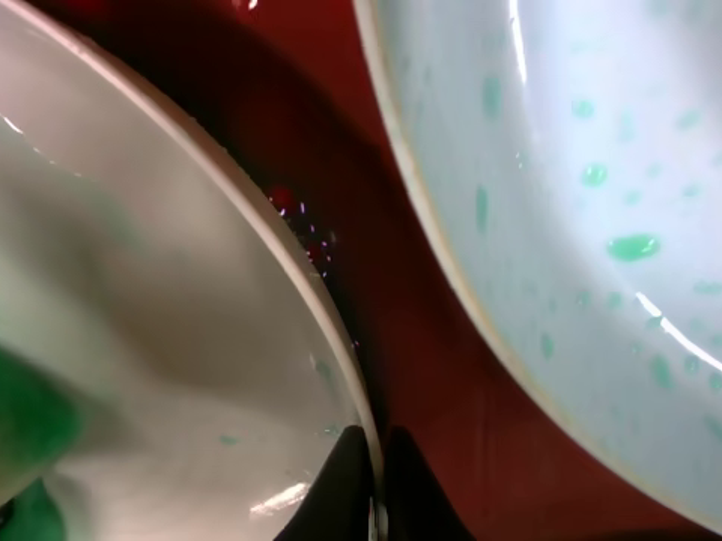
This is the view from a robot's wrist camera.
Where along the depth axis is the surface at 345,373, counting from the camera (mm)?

~88 mm

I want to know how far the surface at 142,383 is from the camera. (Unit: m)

~0.103 m

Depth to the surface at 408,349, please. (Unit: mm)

~90 mm

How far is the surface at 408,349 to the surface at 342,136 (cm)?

~4.0 cm

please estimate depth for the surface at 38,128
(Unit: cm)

~8.2 cm

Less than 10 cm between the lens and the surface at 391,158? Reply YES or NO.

YES

